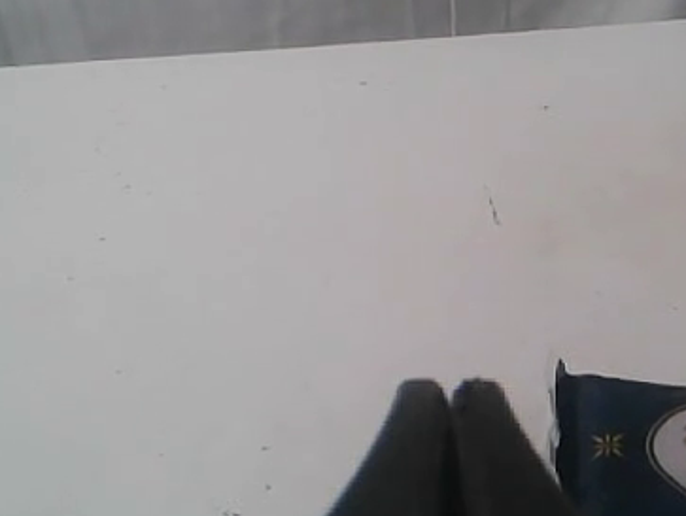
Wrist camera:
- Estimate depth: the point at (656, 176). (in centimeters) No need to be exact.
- 52 centimeters
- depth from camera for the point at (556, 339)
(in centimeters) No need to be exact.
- 41 centimeters
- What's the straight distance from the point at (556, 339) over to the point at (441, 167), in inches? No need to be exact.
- 7 inches
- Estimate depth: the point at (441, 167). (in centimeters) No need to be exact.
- 55 centimeters
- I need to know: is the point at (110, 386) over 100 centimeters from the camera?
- no
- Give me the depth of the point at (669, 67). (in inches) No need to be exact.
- 26 inches
